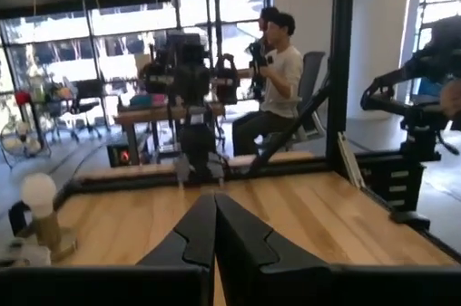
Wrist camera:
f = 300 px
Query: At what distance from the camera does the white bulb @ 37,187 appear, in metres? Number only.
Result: 0.504
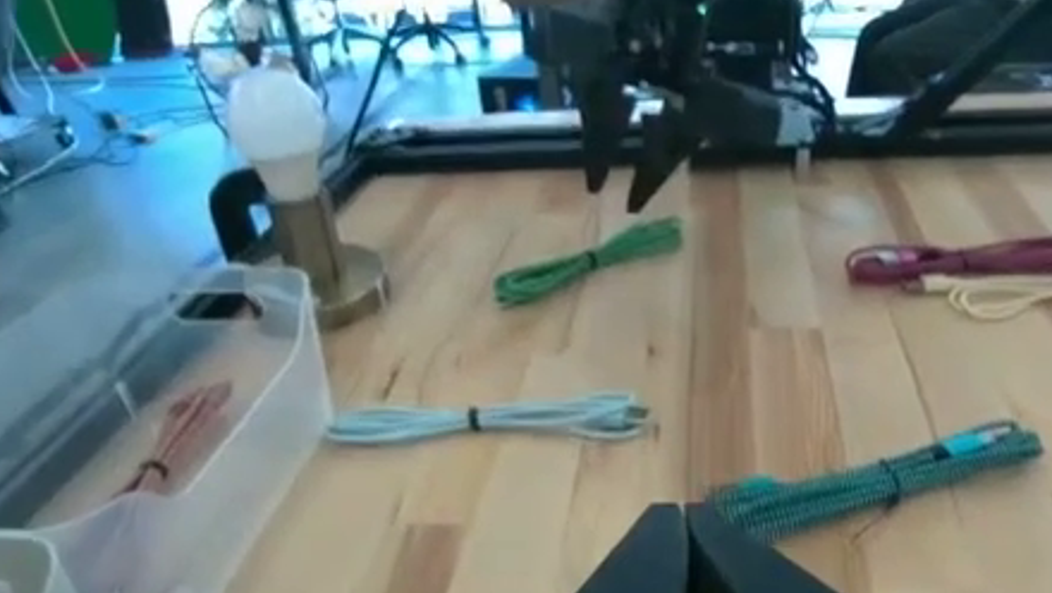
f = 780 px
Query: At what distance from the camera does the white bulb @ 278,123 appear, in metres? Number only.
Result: 0.461
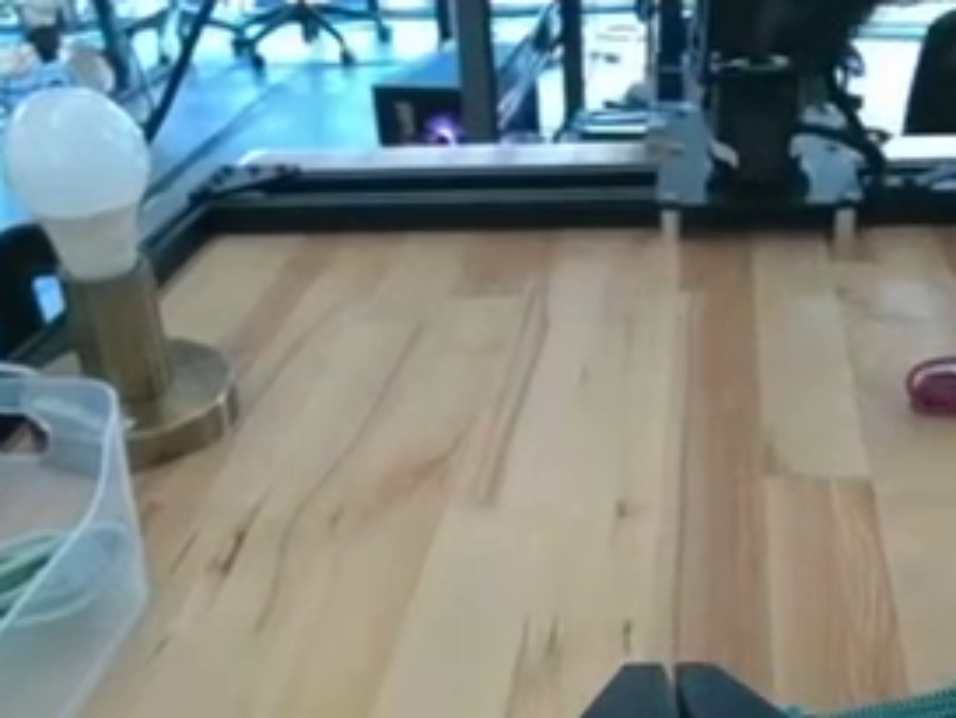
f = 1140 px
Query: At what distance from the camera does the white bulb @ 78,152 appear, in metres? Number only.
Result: 0.460
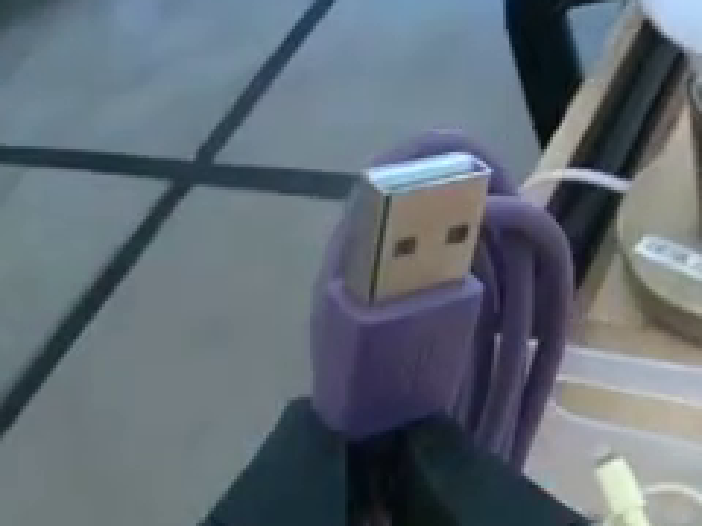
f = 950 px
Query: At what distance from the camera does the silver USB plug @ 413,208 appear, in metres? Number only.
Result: 0.087
